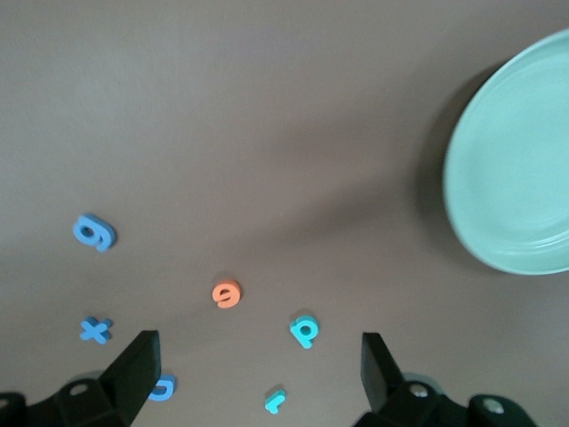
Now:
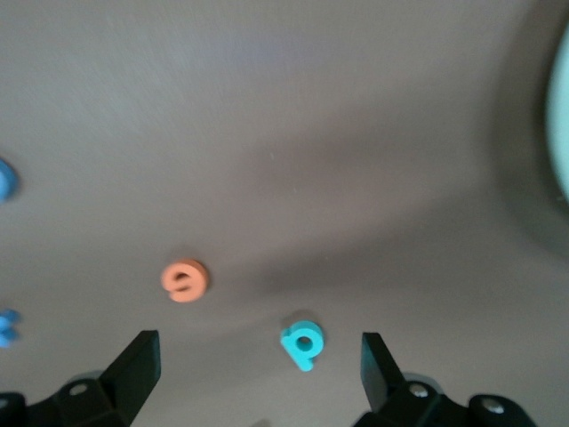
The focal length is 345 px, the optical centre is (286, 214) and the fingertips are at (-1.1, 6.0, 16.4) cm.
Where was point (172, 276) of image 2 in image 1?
[219, 292]
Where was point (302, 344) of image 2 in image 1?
[304, 331]
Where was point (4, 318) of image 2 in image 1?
[103, 324]
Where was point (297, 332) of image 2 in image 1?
[300, 323]
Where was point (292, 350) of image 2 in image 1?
[298, 335]
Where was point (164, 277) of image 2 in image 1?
[214, 293]
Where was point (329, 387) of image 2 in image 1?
[323, 358]
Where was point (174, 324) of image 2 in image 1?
[219, 322]
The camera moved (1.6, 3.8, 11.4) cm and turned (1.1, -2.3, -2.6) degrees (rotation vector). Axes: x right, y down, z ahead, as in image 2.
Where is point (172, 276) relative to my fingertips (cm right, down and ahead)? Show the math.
In image 1: (219, 292)
Lens distortion: small
Corrected for the turn = (219, 292) rotated by (-1.1, 2.3, 2.6) degrees = (229, 296)
Disparity in x = 229 − 172 = 57 px
Pixels from centre = 229 − 286 = -57 px
Depth = (focal length × move right − pixels from centre × move ahead) / disparity = (345 × 1.6 − (-57) × 11.4) / 57 = (552 − (-649.8)) / 57 = 1201.8 / 57 = 21.1 cm
Right of the camera = (x − centre x) × depth / focal length = (172 − 286) × 21.1 / 345 = -7.0 cm
Down from the camera = (y − centre y) × depth / focal length = (276 − 214) × 21.1 / 345 = 3.8 cm
From the fingertips = (right, down, depth) − fingertips = (-7.0, 3.8, 21.1) − (-1.1, 6.0, 16.4) = (-5.9, -2.2, 4.7) cm
Would the fingertips close on that exact spot? no
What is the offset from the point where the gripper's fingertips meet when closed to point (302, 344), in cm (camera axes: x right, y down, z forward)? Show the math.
In image 1: (304, 331)
Lens distortion: small
Corrected for the turn = (304, 331) rotated by (-1.1, 2.3, 2.6) degrees = (313, 340)
Disparity in x = 313 − 302 = 11 px
Pixels from centre = 313 − 286 = 27 px
Depth = (focal length × move right − pixels from centre × move ahead) / disparity = (345 × 1.6 − 27 × 11.4) / 11 = (552 − 307.8) / 11 = 244.2 / 11 = 22.2 cm
Right of the camera = (x − centre x) × depth / focal length = (302 − 286) × 22.2 / 345 = 1.0 cm
Down from the camera = (y − centre y) × depth / focal length = (344 − 214) × 22.2 / 345 = 8.4 cm
From the fingertips = (right, down, depth) − fingertips = (1.0, 8.4, 22.2) − (-1.1, 6.0, 16.4) = (2.1, 2.4, 5.8) cm
Would the fingertips close on that exact spot? no
